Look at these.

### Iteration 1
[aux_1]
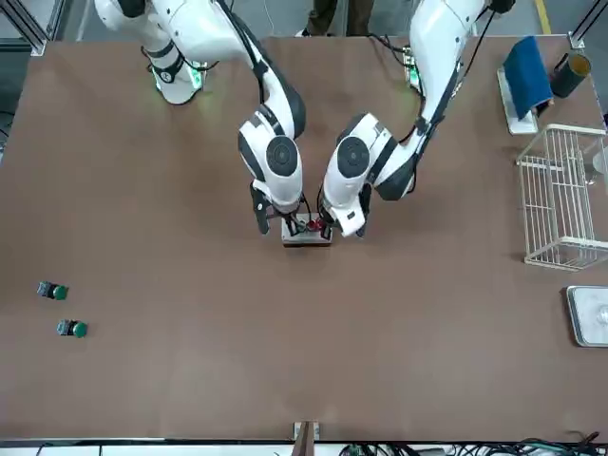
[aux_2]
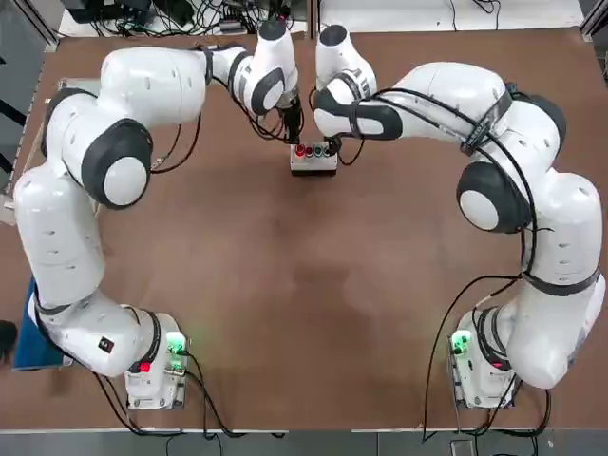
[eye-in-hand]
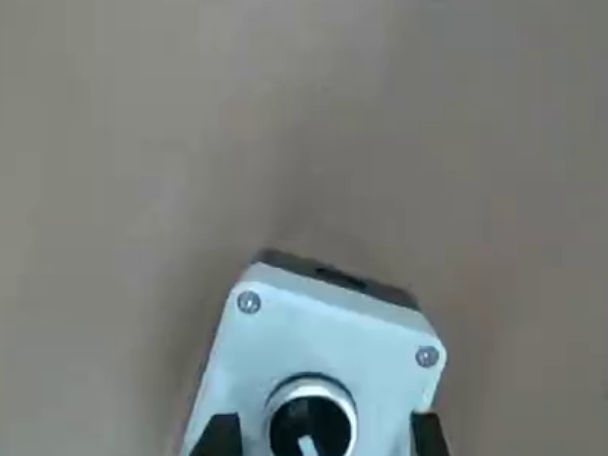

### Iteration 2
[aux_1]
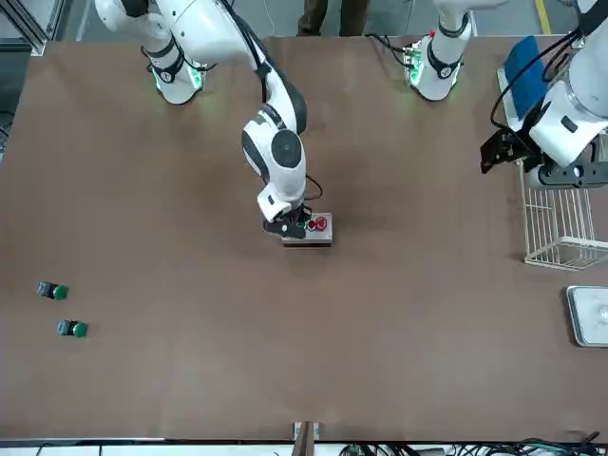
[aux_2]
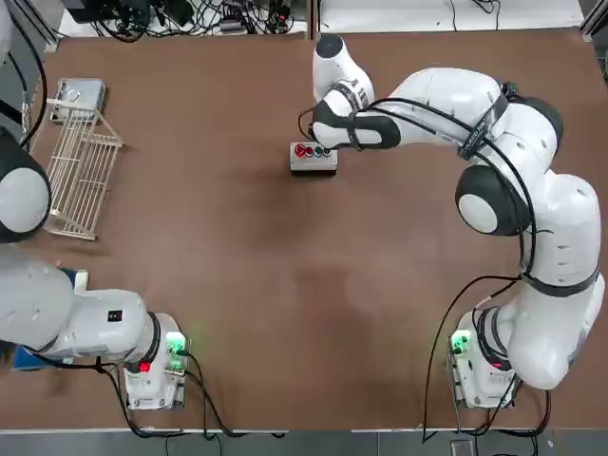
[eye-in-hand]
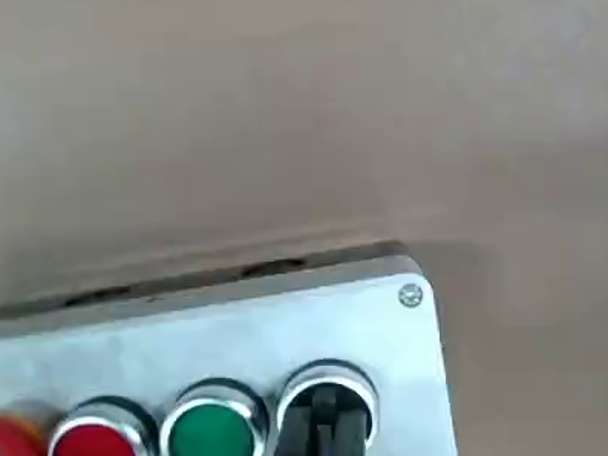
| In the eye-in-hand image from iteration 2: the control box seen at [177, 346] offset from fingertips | Left: 4.4 cm, up: 1.9 cm, forward: 1.6 cm |
